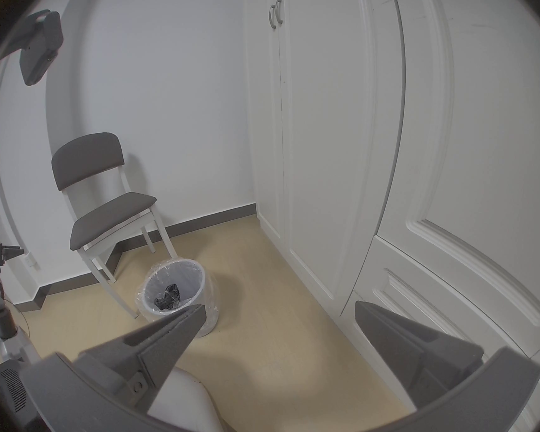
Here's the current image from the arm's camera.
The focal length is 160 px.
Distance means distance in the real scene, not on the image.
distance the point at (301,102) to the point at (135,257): 127.3 cm
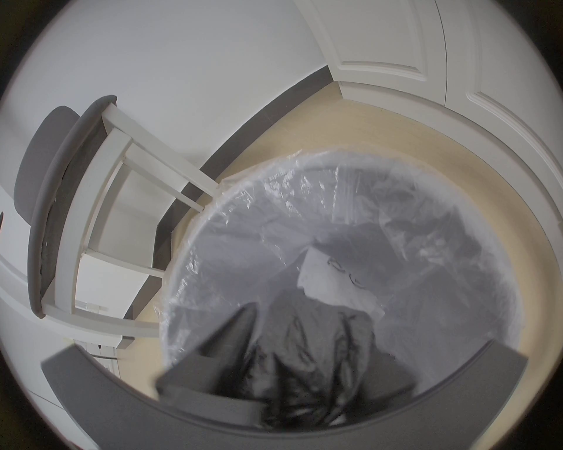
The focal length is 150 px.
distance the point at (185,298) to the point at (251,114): 71.5 cm
